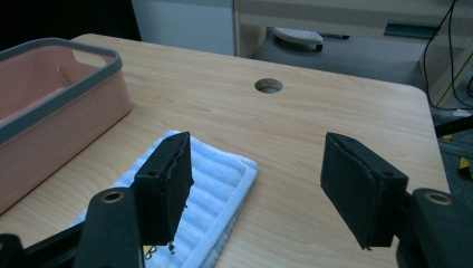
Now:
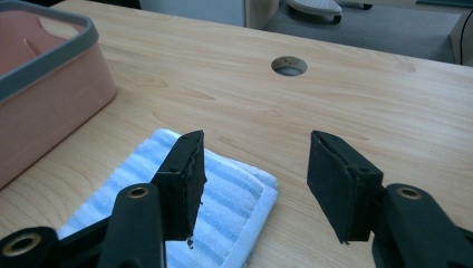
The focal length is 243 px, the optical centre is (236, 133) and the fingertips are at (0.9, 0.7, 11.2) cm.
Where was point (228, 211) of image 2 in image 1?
[220, 184]
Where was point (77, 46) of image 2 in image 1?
[106, 72]
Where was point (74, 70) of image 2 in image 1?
[104, 90]
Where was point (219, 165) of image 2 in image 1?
[214, 154]
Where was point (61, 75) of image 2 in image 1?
[96, 93]
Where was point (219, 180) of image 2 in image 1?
[214, 164]
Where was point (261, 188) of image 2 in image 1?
[245, 168]
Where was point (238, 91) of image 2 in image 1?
[228, 104]
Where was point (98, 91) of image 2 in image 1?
[119, 105]
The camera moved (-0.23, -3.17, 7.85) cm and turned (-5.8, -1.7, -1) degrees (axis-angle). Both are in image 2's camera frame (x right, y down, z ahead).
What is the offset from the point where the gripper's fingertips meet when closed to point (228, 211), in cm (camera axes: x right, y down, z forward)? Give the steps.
In image 1: (220, 184)
Lens distortion: small
Without the rotation = (220, 184) rotated by (5.8, 1.7, 1) degrees = (227, 158)
Parallax in y = 158 - 211 = -53 px
Pixels from centre = 158 - 133 = 25 px
Depth = (focal length × move down - pixels from centre × move ahead) / parallax = (243 × (-3.17) - 25 × 7.85) / (-53) = (-770.31 - 196.25) / (-53) = -966.56 / (-53) = 18.2 cm
Right of the camera = (x - centre x) × depth / focal length = (228 - 236) × 18.2 / 243 = -0.6 cm
Down from the camera = (y - centre y) × depth / focal length = (211 - 133) × 18.2 / 243 = 5.8 cm
Offset = (right, down, depth) - fingertips = (-0.6, 5.8, 18.2) - (0.9, 0.7, 11.2) = (-1.5, 5.1, 7.0) cm
Between the fingers? no
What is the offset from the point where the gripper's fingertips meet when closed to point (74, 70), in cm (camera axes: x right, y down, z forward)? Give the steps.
In image 1: (104, 90)
Lens distortion: small
Without the rotation = (104, 90) rotated by (5.8, 1.7, 1) degrees = (111, 63)
Parallax in x = 111 - 74 = 37 px
Pixels from centre = 111 - 236 = -125 px
Depth = (focal length × move right - pixels from centre × move ahead) / parallax = (243 × (-0.23) - (-125) × 7.85) / 37 = (-55.89 - (-981.25)) / 37 = 925.36 / 37 = 25.0 cm
Right of the camera = (x - centre x) × depth / focal length = (74 - 236) × 25.0 / 243 = -16.7 cm
Down from the camera = (y - centre y) × depth / focal length = (70 - 133) × 25.0 / 243 = -6.5 cm
Offset = (right, down, depth) - fingertips = (-16.7, -6.5, 25.0) - (0.9, 0.7, 11.2) = (-17.6, -7.2, 13.8) cm
Between the fingers? no
